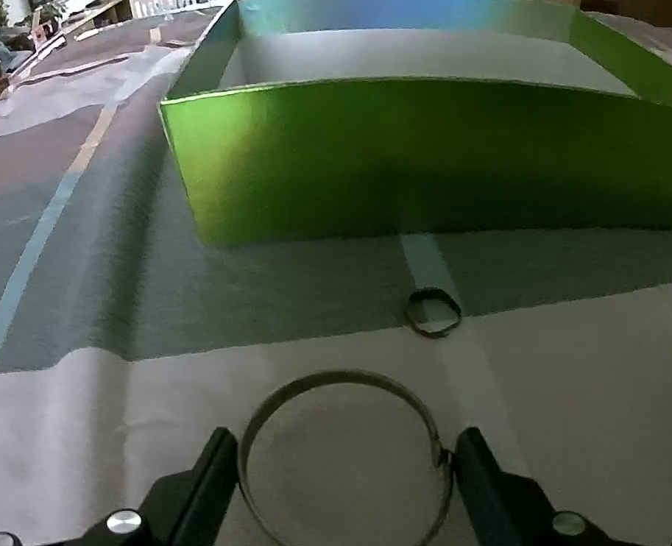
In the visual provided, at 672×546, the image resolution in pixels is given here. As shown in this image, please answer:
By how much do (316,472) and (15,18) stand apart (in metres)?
4.355

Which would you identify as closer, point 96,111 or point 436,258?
point 436,258

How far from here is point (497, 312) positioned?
0.168 meters

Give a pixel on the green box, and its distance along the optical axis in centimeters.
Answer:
(447,162), 17.4 centimeters

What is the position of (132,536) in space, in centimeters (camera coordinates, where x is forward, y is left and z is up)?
(6.5, 3.7, -4.6)

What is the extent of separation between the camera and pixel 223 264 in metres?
0.193

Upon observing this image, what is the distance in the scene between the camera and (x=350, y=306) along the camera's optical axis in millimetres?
173

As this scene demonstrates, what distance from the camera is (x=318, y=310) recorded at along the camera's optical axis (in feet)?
0.565

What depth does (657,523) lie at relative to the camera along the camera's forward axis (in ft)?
0.337

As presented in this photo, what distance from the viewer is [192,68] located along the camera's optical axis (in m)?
0.184

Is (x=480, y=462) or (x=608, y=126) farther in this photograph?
(x=608, y=126)

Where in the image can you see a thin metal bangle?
(348, 469)

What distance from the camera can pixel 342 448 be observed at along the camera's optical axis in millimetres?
133

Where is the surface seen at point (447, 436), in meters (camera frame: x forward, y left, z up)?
(0.133, -0.035, -0.051)

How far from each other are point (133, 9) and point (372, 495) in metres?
5.219

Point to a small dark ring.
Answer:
[433,312]

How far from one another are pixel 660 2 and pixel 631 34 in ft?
8.793

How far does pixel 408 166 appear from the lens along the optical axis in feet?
0.572

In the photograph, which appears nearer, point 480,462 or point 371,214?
point 480,462

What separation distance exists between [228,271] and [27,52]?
335.7 centimetres
